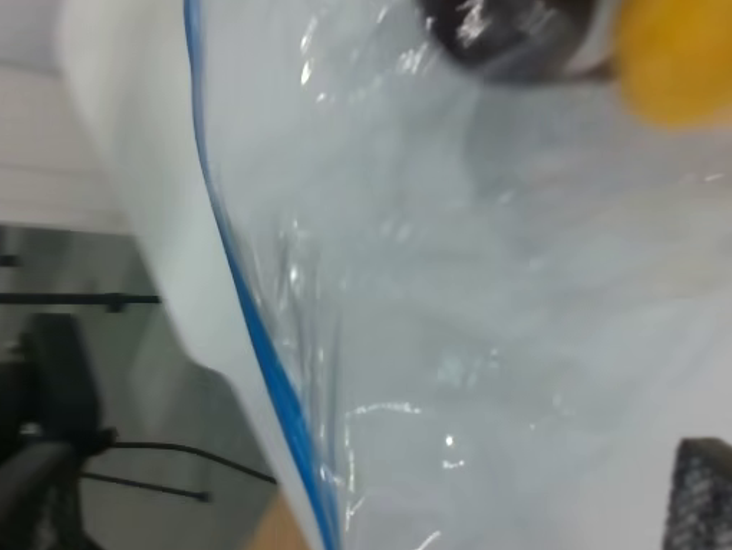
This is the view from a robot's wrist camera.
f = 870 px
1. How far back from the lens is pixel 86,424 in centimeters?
Maybe 47.4 cm.
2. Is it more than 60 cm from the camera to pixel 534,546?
No.
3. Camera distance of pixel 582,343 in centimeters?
Maybe 27.7 cm.
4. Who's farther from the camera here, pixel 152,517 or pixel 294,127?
That would be pixel 152,517.
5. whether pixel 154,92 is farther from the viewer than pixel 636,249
Yes.
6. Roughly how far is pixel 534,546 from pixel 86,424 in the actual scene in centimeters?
roughly 27.9 cm
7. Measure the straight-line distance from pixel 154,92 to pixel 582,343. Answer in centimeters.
I get 33.9 cm.
